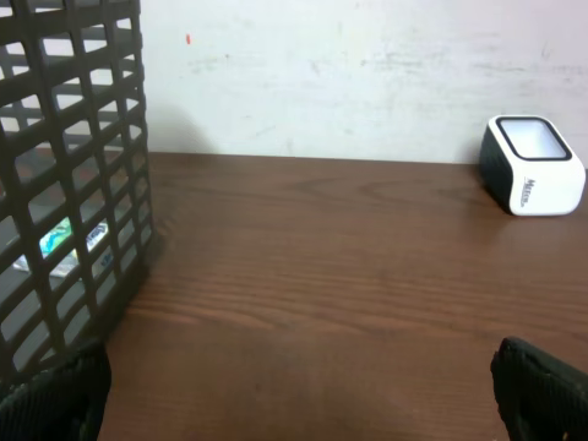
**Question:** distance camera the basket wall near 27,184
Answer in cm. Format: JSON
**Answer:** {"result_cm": 19.1}

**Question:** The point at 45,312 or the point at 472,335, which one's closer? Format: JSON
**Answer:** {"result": "point at 45,312"}

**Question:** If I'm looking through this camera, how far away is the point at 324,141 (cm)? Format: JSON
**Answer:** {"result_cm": 59.7}

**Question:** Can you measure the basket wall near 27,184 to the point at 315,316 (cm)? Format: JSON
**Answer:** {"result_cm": 22.2}

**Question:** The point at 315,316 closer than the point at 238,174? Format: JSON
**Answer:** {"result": true}

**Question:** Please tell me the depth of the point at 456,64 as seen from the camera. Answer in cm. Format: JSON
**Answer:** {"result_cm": 52.8}

